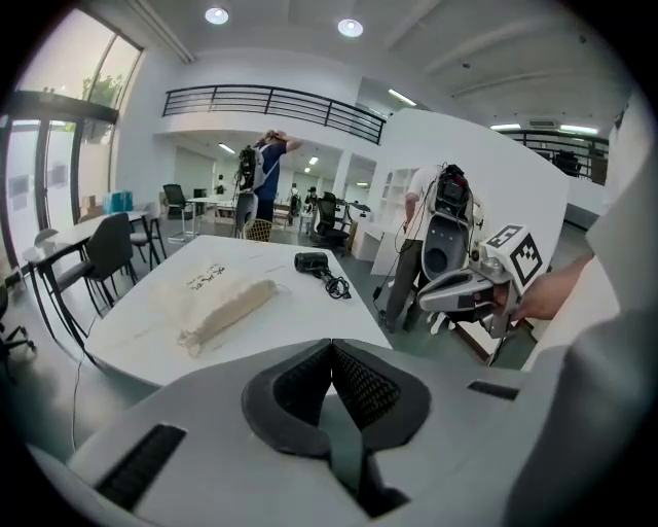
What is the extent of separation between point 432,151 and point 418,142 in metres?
0.52

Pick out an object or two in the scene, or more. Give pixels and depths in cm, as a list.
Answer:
- bag (221, 307): 27.6 cm
- dryer (308, 261): 55.6 cm

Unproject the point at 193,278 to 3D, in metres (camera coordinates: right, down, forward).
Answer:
(-0.373, 0.042, 0.343)

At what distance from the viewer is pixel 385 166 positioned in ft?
11.26

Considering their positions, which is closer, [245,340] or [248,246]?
[245,340]

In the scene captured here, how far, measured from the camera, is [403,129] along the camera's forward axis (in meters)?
2.76

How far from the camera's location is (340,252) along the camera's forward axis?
329.6cm

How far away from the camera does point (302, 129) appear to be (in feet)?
10.42

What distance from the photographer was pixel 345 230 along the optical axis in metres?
3.51

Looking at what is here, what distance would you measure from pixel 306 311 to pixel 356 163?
16.230 ft

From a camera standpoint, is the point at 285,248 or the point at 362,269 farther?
the point at 362,269

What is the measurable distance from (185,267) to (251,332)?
0.37 m

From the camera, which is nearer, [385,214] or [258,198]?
[258,198]

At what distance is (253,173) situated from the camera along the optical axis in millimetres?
1349

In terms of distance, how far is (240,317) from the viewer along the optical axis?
31.4cm

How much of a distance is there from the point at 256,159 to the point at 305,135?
295.4cm

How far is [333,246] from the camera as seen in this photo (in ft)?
11.27

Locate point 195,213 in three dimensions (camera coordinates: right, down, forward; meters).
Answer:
(-2.232, -0.822, 2.038)
